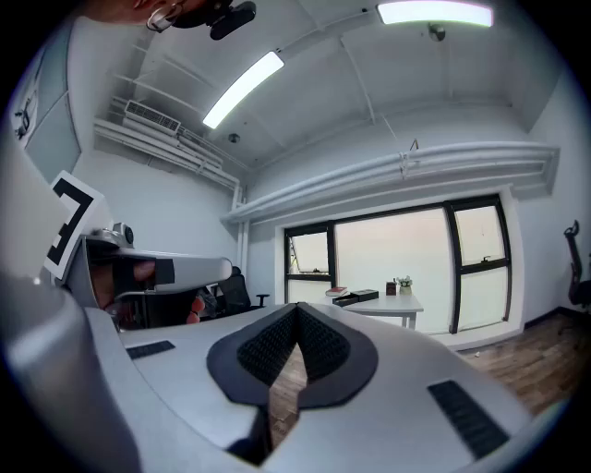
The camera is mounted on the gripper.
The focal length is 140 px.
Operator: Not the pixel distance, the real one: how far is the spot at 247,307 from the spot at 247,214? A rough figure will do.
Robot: 1.6 meters.
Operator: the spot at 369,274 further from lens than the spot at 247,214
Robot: No.
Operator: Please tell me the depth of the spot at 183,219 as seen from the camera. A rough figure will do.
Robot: 2.0 meters.
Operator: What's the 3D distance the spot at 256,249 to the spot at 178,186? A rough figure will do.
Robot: 1.9 meters.
